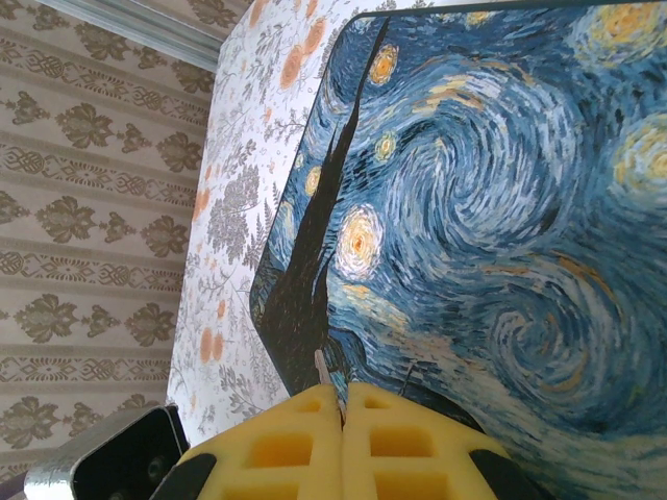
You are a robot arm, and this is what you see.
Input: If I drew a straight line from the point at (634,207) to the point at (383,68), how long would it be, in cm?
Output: The distance is about 8.2 centimeters.
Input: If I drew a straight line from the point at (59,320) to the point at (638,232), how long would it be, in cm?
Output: The distance is about 68.2 centimeters.
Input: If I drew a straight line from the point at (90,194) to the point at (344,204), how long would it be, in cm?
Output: The distance is about 60.2 centimeters.
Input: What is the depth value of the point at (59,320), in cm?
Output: About 57.3 centimeters from the camera.
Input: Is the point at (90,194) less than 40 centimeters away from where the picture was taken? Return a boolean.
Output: False
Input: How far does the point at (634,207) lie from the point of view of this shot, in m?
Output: That's 0.063 meters.
